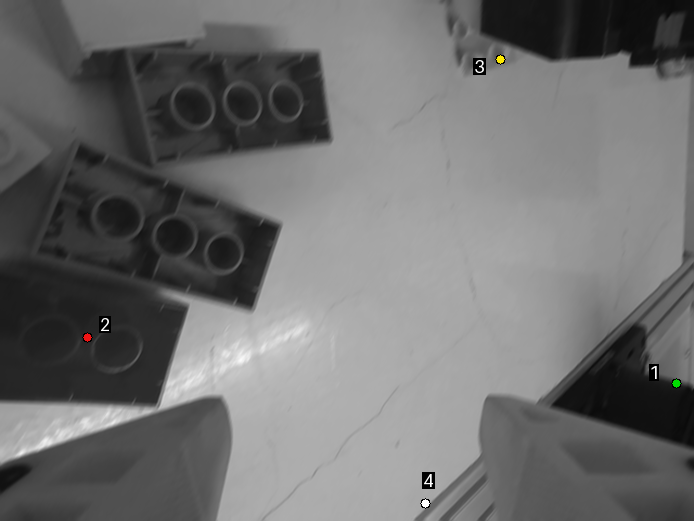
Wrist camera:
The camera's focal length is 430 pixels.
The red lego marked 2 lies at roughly 11.4 centimeters from the camera.
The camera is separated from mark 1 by 35.8 centimeters.
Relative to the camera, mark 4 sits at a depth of 25.2 centimeters.
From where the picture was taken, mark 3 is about 21.8 centimeters away.
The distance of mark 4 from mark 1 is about 25.9 centimeters.
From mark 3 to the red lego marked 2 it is 22.0 centimeters.
